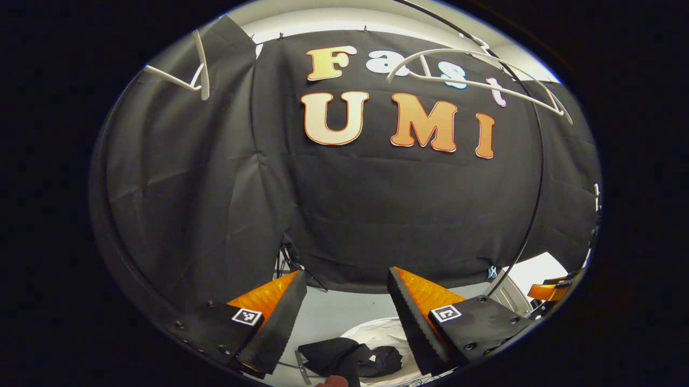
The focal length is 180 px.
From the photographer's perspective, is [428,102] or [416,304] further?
[428,102]

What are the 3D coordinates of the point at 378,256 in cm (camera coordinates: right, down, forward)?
(21.1, 42.2, 97.7)

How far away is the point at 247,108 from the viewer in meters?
0.666

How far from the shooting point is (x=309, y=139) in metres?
0.756

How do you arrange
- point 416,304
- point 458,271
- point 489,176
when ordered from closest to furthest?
1. point 416,304
2. point 489,176
3. point 458,271

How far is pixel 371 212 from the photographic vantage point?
0.867 metres

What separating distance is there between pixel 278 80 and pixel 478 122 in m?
1.060

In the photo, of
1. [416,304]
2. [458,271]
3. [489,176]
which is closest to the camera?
[416,304]

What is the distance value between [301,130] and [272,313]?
0.817 metres

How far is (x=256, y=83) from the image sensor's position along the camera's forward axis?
62.8 centimetres

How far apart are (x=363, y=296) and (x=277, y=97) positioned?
148.7 cm

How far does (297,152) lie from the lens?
79.4 centimetres

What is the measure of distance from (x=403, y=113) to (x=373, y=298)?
128.6 centimetres

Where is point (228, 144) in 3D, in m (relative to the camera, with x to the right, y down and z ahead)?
(-0.520, -0.261, 0.617)

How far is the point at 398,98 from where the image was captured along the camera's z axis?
62.4 centimetres

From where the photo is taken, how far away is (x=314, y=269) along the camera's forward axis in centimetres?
107.8

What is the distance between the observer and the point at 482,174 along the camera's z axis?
703mm

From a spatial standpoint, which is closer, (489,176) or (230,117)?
(230,117)

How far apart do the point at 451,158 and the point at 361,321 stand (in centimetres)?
118.4

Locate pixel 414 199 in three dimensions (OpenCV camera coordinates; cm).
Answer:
(35.1, 1.9, 81.3)

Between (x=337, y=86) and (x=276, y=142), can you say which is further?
(x=276, y=142)

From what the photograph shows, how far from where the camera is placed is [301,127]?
74.0cm

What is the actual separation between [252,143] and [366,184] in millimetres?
621
